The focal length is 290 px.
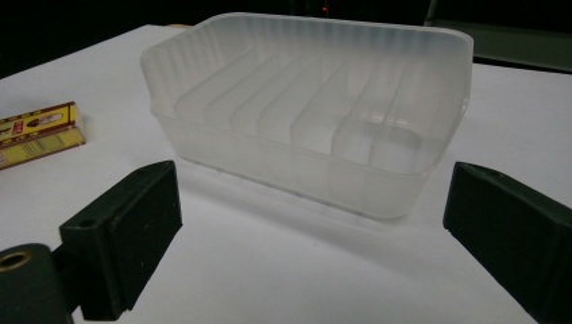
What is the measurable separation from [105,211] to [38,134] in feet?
0.960

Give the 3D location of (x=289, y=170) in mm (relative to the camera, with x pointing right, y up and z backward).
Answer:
(3, -6, -209)

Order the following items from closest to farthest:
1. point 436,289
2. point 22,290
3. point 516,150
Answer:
point 22,290 < point 436,289 < point 516,150

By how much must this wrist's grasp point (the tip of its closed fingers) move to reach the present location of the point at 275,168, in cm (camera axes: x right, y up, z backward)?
(-1.6, 0.2, -10.2)

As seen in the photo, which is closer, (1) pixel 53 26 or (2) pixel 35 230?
(2) pixel 35 230

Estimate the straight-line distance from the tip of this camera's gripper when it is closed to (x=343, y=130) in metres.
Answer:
0.092

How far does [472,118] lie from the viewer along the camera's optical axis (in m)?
0.297

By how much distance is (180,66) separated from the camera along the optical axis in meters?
0.267

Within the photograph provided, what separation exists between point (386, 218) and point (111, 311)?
17.7 cm

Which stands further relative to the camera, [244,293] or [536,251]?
[244,293]

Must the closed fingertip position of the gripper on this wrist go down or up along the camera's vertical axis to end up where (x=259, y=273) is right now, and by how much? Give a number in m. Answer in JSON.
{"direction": "down", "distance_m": 0.063}

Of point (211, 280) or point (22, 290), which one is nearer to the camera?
point (22, 290)

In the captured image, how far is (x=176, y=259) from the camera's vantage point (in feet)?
0.635

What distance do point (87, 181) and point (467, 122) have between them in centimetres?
36.3

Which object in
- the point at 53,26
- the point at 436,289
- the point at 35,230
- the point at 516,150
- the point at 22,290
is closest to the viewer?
the point at 22,290

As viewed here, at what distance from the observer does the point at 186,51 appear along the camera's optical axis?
0.886 feet

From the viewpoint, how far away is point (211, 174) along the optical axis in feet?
0.833

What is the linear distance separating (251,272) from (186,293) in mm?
40

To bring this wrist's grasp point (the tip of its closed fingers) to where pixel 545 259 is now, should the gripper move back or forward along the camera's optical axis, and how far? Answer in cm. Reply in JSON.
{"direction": "back", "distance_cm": 5.2}

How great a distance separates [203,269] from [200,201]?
5.9 centimetres

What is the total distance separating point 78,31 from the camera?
113.7 centimetres

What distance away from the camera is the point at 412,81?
0.861 ft

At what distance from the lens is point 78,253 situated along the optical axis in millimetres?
57

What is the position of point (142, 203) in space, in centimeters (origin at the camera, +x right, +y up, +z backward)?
(-3.4, -1.0, -6.9)

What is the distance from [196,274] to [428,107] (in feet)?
0.774

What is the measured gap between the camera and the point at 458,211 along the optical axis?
8.6 cm

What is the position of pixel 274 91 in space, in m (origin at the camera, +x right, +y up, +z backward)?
(-0.009, 0.060, -0.251)
